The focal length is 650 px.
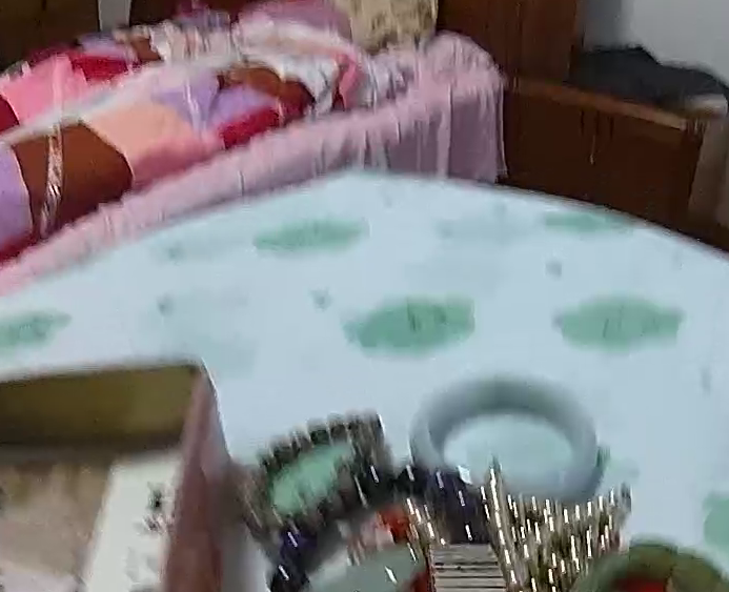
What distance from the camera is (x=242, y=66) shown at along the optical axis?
136.1 cm

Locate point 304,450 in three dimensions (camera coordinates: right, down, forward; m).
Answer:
(-0.025, 0.061, 0.254)

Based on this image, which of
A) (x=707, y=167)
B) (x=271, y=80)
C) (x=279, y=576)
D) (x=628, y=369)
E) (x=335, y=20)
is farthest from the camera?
(x=335, y=20)

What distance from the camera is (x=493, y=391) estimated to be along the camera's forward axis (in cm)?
26.9

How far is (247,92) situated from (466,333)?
3.576ft

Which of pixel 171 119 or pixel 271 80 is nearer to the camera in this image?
pixel 171 119

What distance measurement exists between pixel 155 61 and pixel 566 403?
1.491 m

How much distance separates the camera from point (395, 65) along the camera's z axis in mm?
1543

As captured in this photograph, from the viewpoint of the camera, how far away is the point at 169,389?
24.6cm

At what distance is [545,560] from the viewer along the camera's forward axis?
18.6 centimetres

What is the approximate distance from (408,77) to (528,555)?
1.488m

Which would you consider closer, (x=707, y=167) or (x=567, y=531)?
(x=567, y=531)

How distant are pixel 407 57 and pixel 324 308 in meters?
1.416

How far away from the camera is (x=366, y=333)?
0.326 meters

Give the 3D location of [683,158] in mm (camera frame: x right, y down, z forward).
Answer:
(723, -363, 1384)

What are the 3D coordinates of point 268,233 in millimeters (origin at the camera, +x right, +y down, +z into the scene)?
(-63, -43, 427)

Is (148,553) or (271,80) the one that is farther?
(271,80)

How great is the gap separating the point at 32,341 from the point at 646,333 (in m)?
0.338

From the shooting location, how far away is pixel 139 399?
0.815 feet

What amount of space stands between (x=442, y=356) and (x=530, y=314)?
0.194 ft

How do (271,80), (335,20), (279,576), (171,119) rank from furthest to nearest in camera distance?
1. (335,20)
2. (271,80)
3. (171,119)
4. (279,576)

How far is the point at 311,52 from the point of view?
1418 millimetres

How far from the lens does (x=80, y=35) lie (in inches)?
124.61
